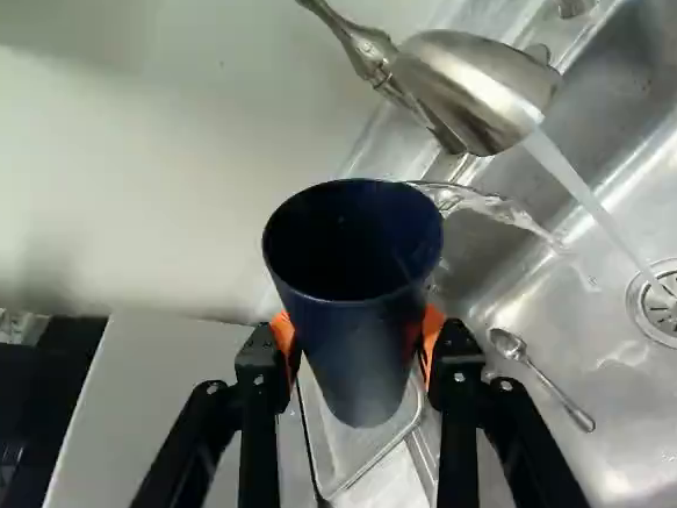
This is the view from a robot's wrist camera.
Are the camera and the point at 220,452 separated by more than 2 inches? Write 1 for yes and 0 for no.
1

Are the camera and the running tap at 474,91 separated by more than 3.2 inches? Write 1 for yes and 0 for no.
1

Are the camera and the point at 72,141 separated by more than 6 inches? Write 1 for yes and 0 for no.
1

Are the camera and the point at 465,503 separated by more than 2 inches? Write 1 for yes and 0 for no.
1

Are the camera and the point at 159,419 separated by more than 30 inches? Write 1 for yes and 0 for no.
0

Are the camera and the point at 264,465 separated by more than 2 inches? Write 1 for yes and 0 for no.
1

